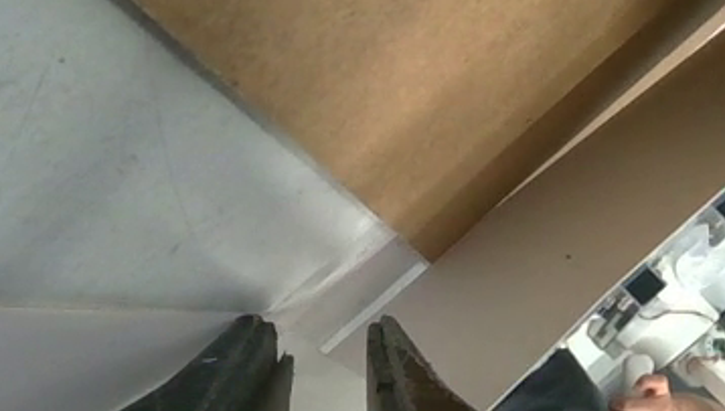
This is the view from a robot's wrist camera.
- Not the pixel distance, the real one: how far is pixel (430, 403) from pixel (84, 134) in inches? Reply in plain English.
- A straight line from pixel (430, 403) to pixel (84, 134) would be 2.0in long.
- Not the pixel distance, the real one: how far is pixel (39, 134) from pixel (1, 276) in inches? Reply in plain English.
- A straight line from pixel (39, 134) to pixel (1, 276) would be 0.8in long.
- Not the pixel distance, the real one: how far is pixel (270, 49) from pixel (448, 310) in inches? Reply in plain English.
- A straight line from pixel (270, 49) to pixel (448, 310) would be 4.5in long.
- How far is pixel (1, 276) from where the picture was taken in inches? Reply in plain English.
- As far as I can tell, pixel (1, 276) is 3.3in from the camera.
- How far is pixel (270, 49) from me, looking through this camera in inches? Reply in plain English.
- Pixel (270, 49) lies at roughly 3.3in from the camera.
